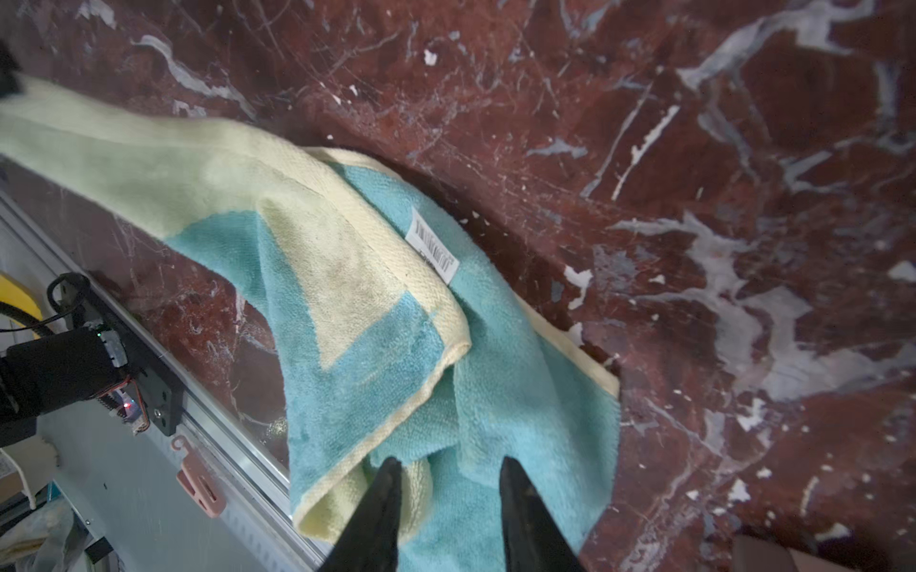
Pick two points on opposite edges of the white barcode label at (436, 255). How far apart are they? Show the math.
Actual span ≈ 2.9 cm
Edge pixels: (411, 225), (453, 276)
Span in pixels = √((453 - 411)² + (276 - 225)²) = 66 px
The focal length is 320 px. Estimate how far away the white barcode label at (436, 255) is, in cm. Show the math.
Depth = focal length × actual span / span in pixels = 320 × 2.9 / 66 = 14.1 cm
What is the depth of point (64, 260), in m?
0.357
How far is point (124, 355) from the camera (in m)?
0.315
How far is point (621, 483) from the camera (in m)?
0.146
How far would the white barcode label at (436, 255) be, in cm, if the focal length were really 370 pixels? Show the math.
Depth = focal length × actual span / span in pixels = 370 × 2.9 / 66 = 16.3 cm
